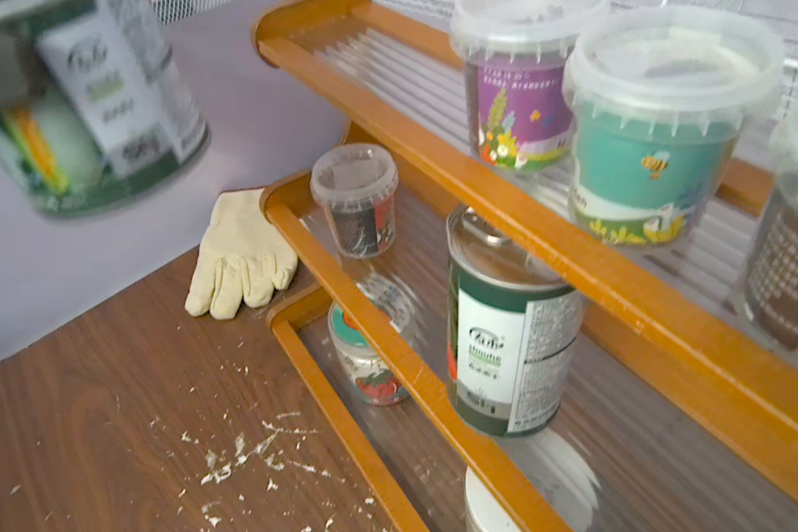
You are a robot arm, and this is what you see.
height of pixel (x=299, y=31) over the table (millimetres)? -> 290
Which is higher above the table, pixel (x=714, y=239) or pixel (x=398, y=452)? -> pixel (x=714, y=239)
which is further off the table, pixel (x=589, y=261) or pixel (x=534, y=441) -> pixel (x=589, y=261)
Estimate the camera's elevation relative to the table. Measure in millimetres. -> 432
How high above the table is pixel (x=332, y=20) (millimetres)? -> 289
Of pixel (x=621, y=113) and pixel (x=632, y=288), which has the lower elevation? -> pixel (x=632, y=288)
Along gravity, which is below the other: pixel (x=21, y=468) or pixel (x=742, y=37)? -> pixel (x=21, y=468)
